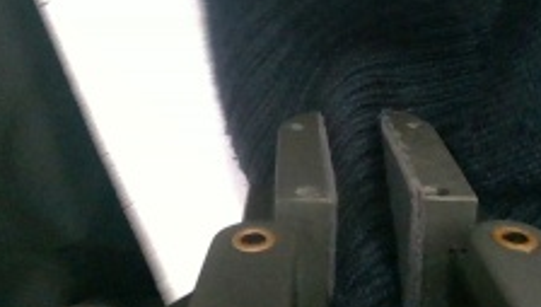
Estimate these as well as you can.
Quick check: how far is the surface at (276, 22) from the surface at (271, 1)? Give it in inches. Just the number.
0.2
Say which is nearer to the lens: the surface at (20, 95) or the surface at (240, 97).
surface at (240, 97)
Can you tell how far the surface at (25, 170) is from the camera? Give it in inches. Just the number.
10.2
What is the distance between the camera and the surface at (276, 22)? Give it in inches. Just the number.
4.4
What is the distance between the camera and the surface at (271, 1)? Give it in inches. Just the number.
4.3
